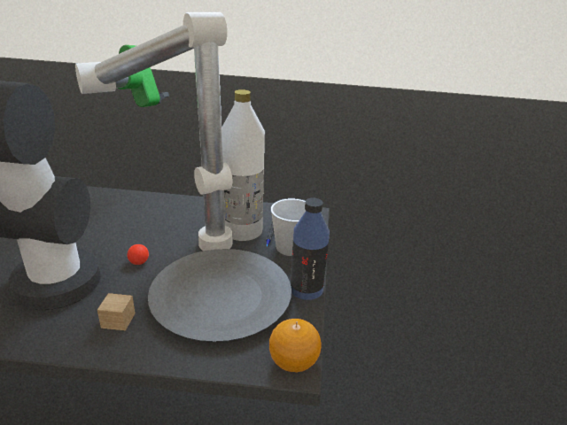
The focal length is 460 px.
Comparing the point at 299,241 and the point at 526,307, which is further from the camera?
the point at 526,307

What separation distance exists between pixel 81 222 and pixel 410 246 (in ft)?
6.013

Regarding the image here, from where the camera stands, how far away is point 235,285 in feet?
2.829

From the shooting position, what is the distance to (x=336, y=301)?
1.945 meters

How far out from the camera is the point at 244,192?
37.06 inches

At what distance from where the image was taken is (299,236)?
0.784 m

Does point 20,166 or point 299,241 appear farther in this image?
point 299,241

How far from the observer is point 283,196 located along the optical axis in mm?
2744

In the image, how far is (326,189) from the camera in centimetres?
284.9

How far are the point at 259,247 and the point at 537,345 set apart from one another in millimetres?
1375

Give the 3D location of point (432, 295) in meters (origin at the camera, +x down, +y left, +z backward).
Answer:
(0.364, -0.655, -2.004)

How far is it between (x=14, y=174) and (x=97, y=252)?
0.305m

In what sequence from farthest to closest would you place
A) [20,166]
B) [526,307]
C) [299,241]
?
[526,307]
[299,241]
[20,166]

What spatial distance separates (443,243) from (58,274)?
1989mm

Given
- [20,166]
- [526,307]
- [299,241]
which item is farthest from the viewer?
[526,307]

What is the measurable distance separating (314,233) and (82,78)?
1.608 ft

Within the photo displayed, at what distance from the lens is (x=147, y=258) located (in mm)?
907

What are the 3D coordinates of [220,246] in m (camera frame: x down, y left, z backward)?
(0.070, 0.129, -0.944)

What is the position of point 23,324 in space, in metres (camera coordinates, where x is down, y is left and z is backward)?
(0.182, 0.422, -0.763)

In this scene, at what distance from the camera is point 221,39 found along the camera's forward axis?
77.2 cm

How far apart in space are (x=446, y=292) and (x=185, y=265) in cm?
147.4

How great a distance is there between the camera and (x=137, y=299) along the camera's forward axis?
2.706 feet
